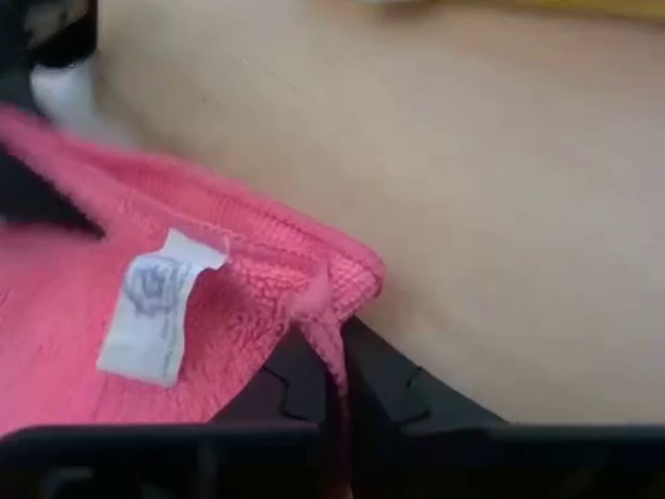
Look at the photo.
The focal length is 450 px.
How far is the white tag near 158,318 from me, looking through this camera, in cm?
The white tag near 158,318 sits 12.2 centimeters from the camera.
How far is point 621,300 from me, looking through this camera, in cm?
Point 621,300 sits 9.3 centimeters from the camera.
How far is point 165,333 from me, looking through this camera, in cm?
Point 165,333 sits 12.1 centimeters from the camera.
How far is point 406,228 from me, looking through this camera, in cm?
Point 406,228 sits 11.6 centimeters from the camera.
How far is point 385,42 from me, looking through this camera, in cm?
Point 385,42 sits 14.2 centimeters from the camera.
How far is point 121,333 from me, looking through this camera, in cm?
Point 121,333 sits 12.7 centimeters from the camera.
